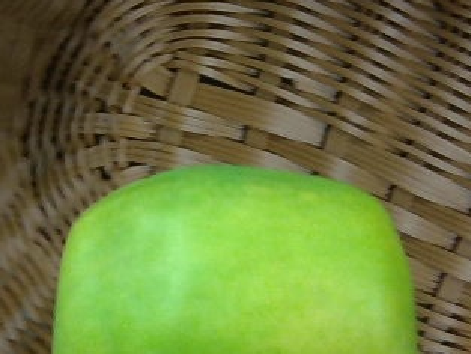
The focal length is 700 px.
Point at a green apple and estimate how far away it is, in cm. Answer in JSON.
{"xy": [233, 351], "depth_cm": 10.8}
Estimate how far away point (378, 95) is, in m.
0.267
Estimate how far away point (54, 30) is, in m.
0.253
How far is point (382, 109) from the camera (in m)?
0.267
